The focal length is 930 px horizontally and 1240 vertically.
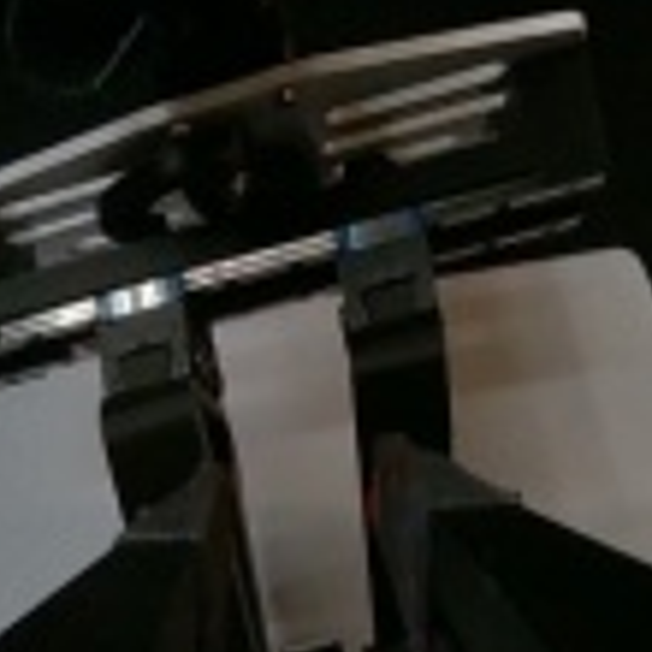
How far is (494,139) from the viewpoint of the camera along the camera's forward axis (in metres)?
0.182

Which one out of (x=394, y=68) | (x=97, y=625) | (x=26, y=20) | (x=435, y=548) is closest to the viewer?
(x=97, y=625)

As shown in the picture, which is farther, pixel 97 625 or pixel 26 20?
pixel 26 20

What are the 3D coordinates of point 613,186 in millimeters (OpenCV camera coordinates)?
(109, -40, 359)

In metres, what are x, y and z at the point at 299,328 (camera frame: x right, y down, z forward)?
(-0.010, 0.001, 0.322)

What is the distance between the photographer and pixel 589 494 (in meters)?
0.274

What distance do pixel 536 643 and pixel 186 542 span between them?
4.5cm

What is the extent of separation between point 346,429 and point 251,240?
124 mm

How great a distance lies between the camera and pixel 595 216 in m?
0.350

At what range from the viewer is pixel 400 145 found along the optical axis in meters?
0.182

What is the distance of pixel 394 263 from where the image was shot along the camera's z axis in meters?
0.175

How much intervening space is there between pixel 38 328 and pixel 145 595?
9.0 cm

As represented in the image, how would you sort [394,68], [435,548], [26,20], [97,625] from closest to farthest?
[97,625] < [435,548] < [394,68] < [26,20]

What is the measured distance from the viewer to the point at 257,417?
300 millimetres

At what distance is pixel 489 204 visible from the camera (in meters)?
0.179

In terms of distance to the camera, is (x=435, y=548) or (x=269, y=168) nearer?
(x=435, y=548)

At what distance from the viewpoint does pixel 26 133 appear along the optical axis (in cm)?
41.8

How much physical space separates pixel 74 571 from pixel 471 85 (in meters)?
0.164

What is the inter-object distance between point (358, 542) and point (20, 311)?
0.124 meters

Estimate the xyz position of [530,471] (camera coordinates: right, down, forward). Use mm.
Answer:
(61, 33, 280)

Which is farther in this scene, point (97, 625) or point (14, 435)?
point (14, 435)

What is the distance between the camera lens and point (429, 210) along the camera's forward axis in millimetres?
179

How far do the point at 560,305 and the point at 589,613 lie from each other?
238 millimetres
